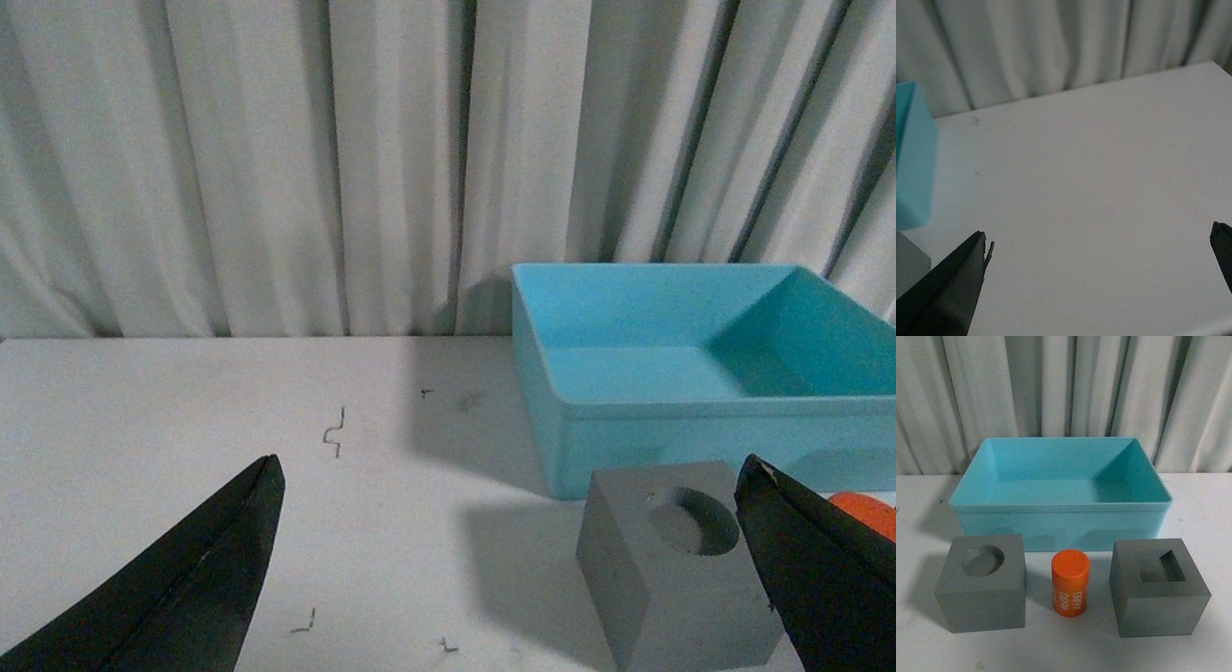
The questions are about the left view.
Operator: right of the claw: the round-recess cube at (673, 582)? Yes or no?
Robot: yes
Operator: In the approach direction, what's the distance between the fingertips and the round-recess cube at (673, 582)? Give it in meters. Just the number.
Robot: 0.103
